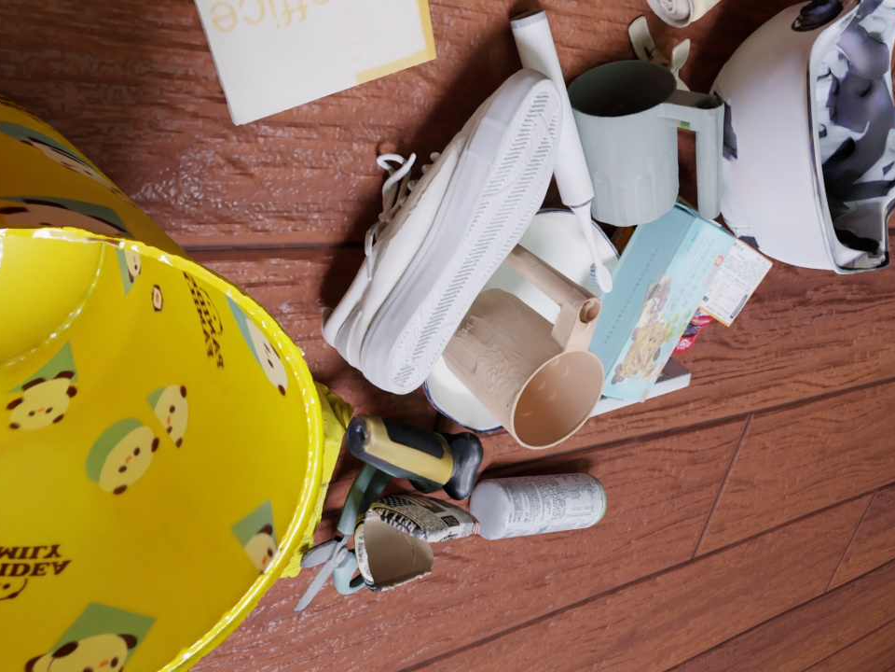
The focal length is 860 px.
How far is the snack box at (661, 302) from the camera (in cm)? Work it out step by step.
Edge pixels: (704, 218), (603, 398)
Real size ≈ 17.9 cm
Apparent size = √((704 − 603)² + (398 − 218)²) = 206 px
Distance = focal length × real size ÷ apparent size = 860 × 17.9 ÷ 206 = 74.7 cm
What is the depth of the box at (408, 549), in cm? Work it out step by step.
Edge pixels: (354, 530), (478, 529)
Real size ≈ 10.2 cm
Apparent size = √((478 − 354)² + (530 − 529)²) = 124 px
Distance = focal length × real size ÷ apparent size = 860 × 10.2 ÷ 124 = 70.7 cm
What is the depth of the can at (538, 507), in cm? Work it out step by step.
Edge pixels: (469, 512), (605, 495)
Real size ≈ 13.9 cm
Apparent size = √((605 − 469)² + (512 − 495)²) = 137 px
Distance = focal length × real size ÷ apparent size = 860 × 13.9 ÷ 137 = 87.3 cm
